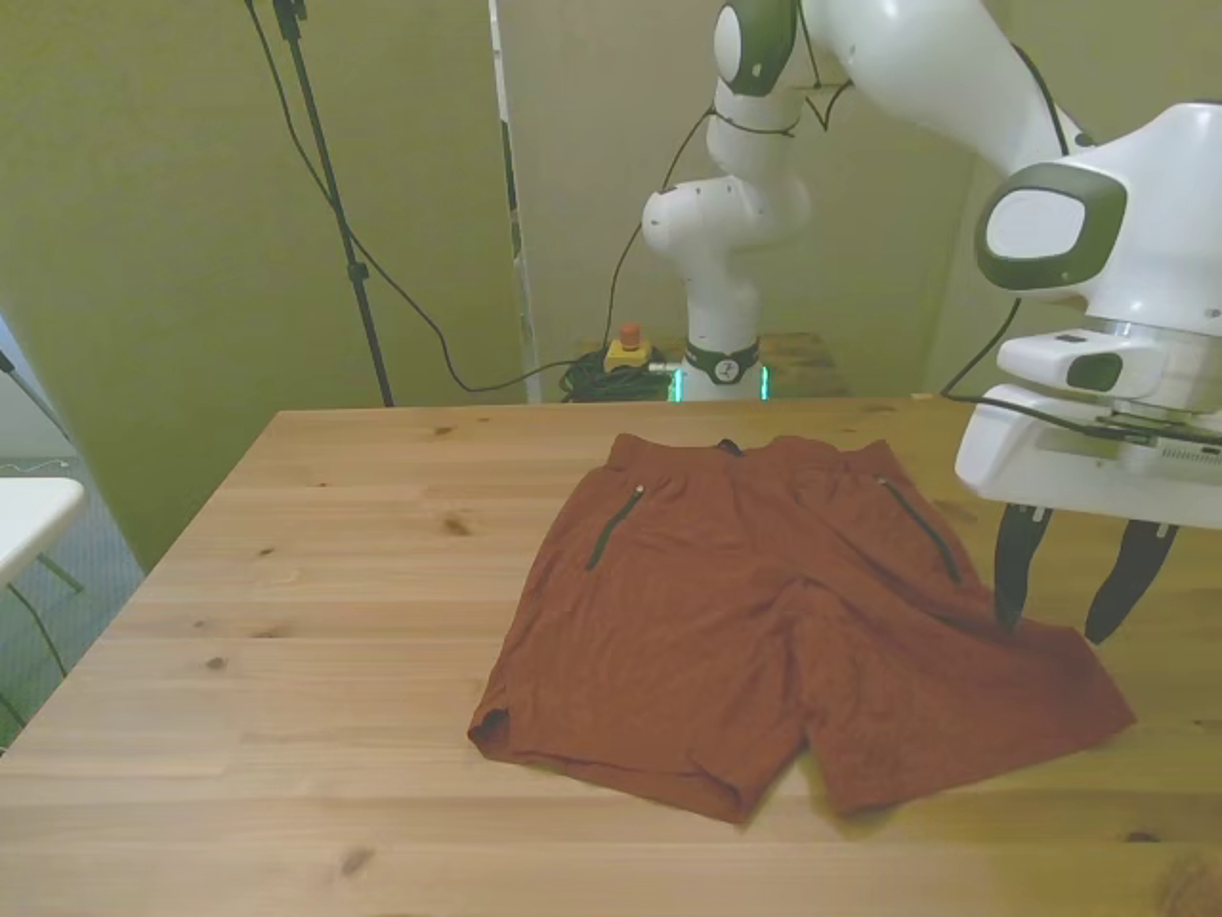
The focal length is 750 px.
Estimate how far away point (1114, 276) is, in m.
0.468
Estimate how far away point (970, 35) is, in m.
0.589
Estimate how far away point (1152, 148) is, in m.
0.452
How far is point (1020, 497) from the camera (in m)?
0.491
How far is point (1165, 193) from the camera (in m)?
0.440
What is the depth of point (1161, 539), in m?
0.509
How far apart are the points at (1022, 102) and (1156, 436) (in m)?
0.307
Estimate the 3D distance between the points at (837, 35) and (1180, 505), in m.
0.469
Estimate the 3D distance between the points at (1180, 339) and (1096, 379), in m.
0.049
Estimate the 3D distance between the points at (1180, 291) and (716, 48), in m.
0.511
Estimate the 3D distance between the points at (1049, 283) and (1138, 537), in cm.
18.5
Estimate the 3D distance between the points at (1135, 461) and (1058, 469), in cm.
5.0
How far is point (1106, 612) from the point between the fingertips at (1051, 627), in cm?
3.9
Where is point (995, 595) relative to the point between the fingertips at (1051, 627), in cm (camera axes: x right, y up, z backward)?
-4.0, 2.3, 0.0
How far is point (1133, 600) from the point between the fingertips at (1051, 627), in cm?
5.5
